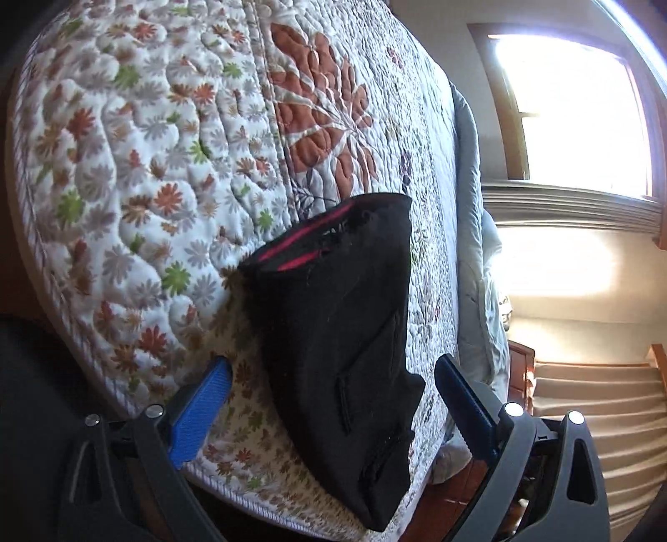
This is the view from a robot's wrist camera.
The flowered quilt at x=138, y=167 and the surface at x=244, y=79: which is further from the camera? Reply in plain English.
Of the flowered quilt at x=138, y=167 and the surface at x=244, y=79, the one sitting further away is the surface at x=244, y=79.
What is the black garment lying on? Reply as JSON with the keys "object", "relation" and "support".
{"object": "black garment", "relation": "on", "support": "floral quilt"}
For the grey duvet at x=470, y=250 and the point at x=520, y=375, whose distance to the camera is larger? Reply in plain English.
Out of the grey duvet at x=470, y=250 and the point at x=520, y=375, the one further from the camera is the point at x=520, y=375.
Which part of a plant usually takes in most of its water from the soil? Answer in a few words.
The roots
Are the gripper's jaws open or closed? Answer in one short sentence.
The gripper's jaws are open.
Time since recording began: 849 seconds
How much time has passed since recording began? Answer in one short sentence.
849 seconds have passed since recording began.
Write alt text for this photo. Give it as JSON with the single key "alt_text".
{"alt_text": "A gripper with blue pads reaches toward a black garment on a bed with a leaf and flower patterned quilt, with a bright window in the background."}
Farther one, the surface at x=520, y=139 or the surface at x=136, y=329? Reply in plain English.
Of the surface at x=520, y=139 and the surface at x=136, y=329, the one farther from the camera is the surface at x=520, y=139.
